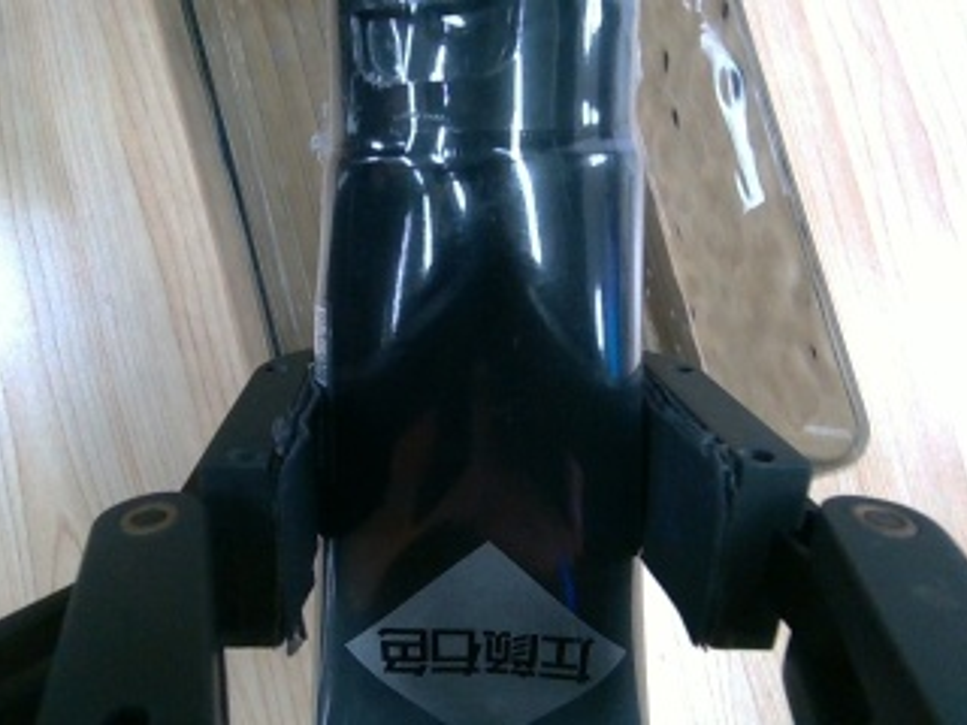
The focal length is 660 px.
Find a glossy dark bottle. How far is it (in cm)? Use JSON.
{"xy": [481, 518], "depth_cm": 8.3}
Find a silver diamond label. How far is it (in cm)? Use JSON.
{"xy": [481, 647], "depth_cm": 8.5}
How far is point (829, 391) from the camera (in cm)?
19.5
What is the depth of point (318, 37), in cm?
25.3
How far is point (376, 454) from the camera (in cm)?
8.5
